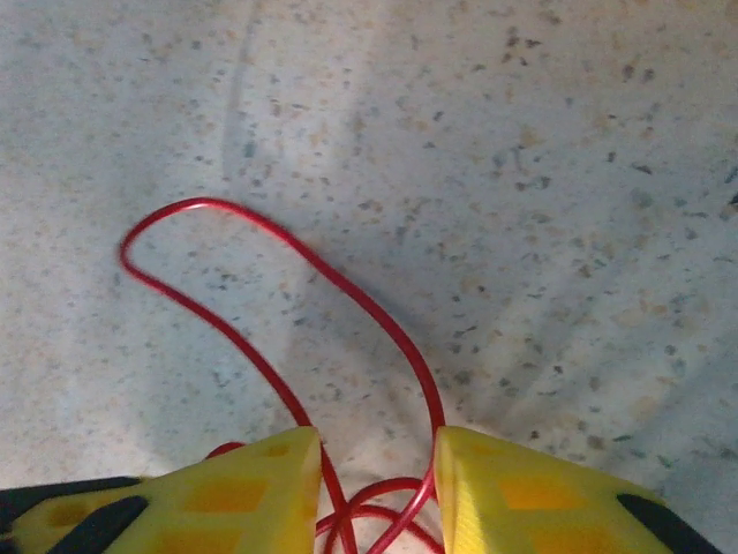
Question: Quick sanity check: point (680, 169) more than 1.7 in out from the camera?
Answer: yes

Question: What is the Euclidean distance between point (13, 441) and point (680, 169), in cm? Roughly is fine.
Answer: 32

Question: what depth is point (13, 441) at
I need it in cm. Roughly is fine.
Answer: 25

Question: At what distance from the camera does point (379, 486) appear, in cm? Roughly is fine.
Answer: 12

